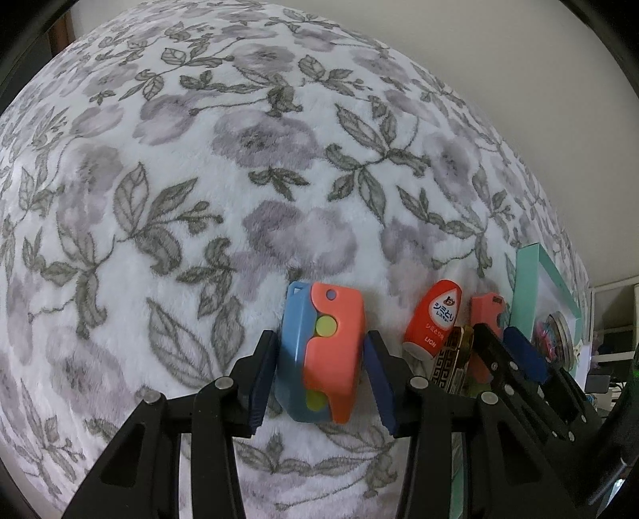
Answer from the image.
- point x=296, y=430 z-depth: 118 mm.
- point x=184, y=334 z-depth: 112 mm.
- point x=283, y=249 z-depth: 136 mm.
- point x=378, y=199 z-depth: 161 mm.
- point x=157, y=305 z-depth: 110 mm.
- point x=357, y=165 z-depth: 162 mm.
